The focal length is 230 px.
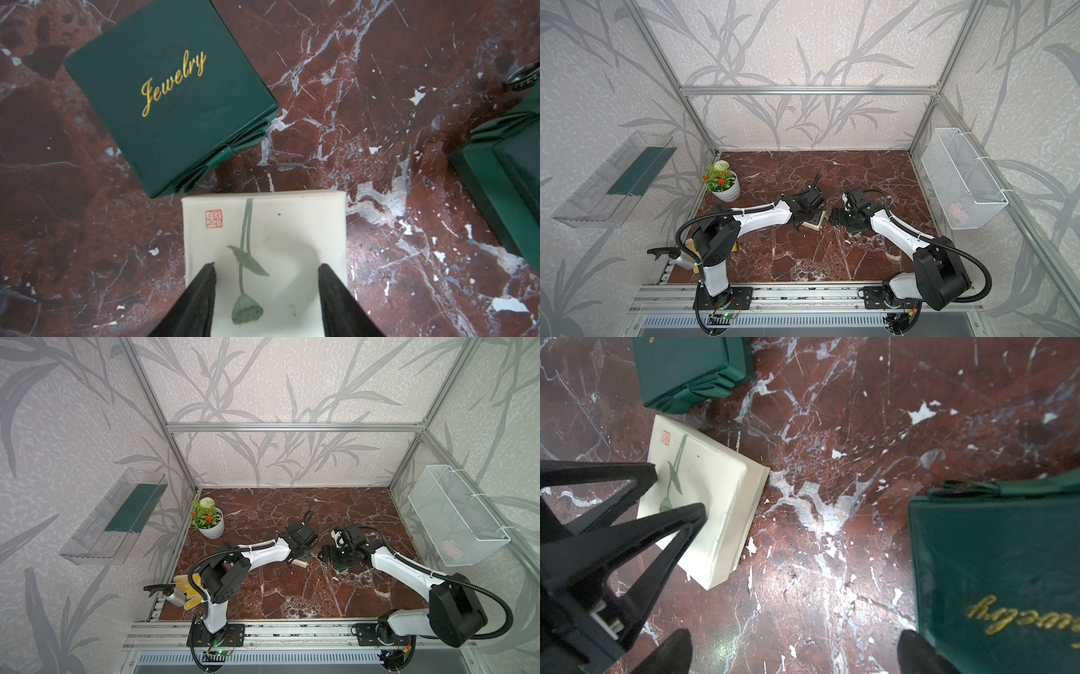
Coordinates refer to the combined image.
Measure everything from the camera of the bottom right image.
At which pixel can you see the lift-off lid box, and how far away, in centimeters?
[715, 498], 14.8 centimeters

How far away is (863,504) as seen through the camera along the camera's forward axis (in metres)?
0.150

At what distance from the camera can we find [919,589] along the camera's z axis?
4.23 inches

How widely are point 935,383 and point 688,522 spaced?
0.510ft

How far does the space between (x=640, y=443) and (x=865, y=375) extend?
0.720 feet

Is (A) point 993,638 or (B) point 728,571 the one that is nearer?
(A) point 993,638

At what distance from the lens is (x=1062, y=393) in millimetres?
114

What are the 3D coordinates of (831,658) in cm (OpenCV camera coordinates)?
(1.5, 10.3, 17.0)

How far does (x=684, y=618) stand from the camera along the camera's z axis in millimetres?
226

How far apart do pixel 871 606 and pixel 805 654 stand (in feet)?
0.213

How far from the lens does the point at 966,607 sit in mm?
102

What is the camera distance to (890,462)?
14.2cm

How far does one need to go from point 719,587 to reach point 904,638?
0.162 metres

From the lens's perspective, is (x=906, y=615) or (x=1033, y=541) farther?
(x=906, y=615)

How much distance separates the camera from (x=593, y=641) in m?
0.092

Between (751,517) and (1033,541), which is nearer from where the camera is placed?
(1033,541)

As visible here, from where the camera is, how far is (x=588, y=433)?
0.256 meters

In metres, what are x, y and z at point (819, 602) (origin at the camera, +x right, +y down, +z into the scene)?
(0.007, 0.065, 0.169)
